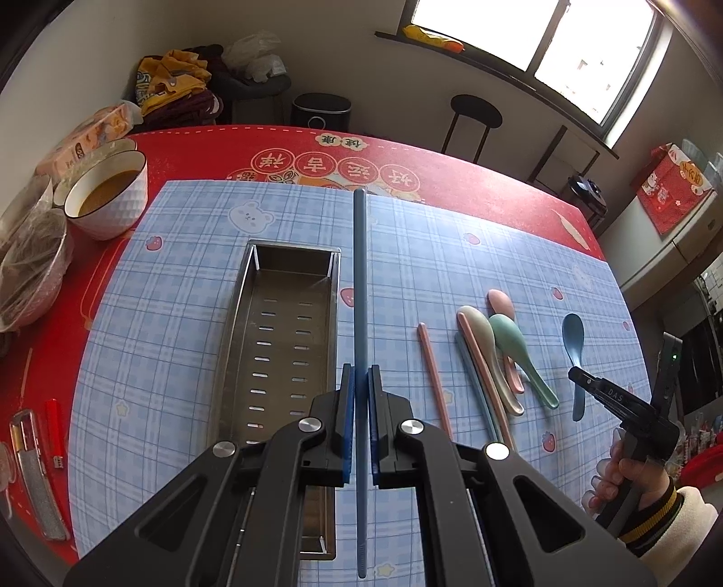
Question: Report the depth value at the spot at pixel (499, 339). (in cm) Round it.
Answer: 30 centimeters

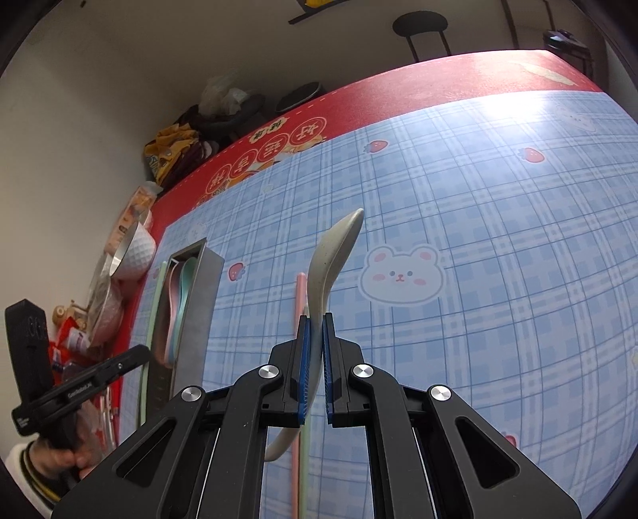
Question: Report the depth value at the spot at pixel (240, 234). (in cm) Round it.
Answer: 32 centimeters

